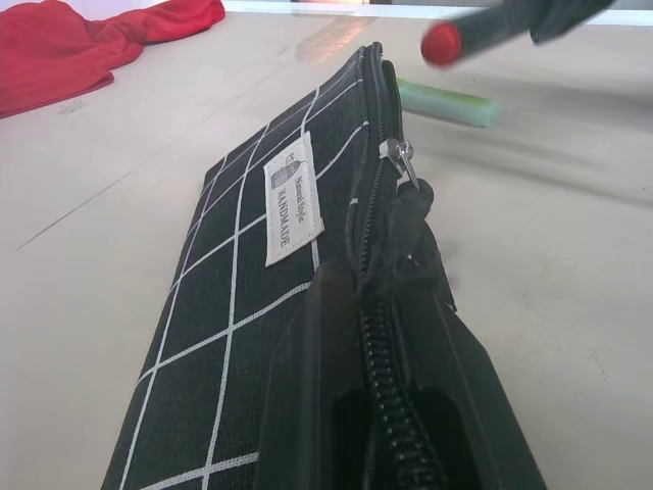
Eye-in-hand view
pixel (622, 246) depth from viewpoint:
18.5 centimeters
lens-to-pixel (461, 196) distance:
22.3 centimeters
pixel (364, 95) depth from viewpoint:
14.3 centimeters
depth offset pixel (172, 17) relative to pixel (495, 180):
32.9 centimeters
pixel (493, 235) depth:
19.7 centimeters
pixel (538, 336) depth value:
15.3 centimeters
